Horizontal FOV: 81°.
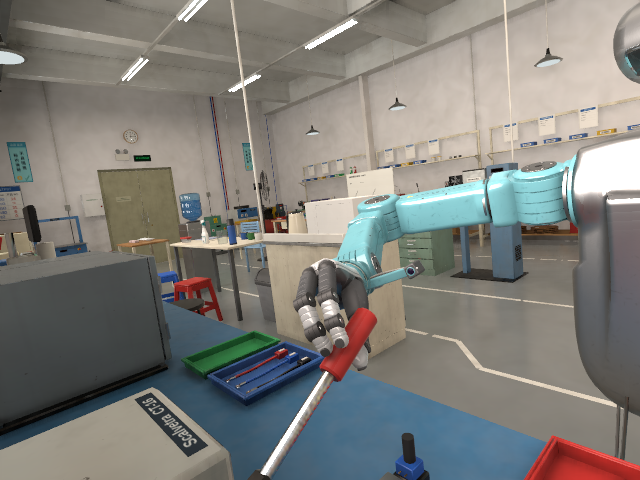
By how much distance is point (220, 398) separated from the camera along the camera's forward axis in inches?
28.86

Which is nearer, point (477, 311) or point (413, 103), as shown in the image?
point (477, 311)

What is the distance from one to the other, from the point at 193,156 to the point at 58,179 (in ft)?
9.525

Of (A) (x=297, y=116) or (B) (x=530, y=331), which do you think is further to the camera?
(A) (x=297, y=116)

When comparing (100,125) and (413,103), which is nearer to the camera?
(413,103)

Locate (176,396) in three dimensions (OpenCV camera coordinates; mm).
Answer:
(-291, 317, 761)

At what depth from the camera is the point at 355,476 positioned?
494 millimetres

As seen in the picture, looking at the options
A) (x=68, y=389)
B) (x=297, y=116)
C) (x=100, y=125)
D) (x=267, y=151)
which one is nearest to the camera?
(x=68, y=389)

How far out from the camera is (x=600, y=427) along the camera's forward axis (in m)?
1.674

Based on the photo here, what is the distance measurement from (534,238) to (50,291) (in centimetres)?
685.0

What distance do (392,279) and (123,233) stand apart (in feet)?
29.289

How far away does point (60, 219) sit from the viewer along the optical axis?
23.443 feet

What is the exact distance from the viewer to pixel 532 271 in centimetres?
434.2

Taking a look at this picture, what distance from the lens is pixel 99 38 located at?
513.7cm

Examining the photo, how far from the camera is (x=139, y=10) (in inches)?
210.84

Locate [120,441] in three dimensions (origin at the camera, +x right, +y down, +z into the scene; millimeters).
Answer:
(-200, 202, 377)

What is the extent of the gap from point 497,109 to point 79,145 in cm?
804.1

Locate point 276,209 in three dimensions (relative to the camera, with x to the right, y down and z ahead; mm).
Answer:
(-1195, -838, 10322)

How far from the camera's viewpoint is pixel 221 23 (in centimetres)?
610.3

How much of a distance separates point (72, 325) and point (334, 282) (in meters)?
0.681

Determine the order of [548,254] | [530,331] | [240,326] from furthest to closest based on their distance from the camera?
[548,254], [240,326], [530,331]

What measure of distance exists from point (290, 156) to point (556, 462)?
10.440 m

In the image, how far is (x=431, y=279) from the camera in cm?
450.9
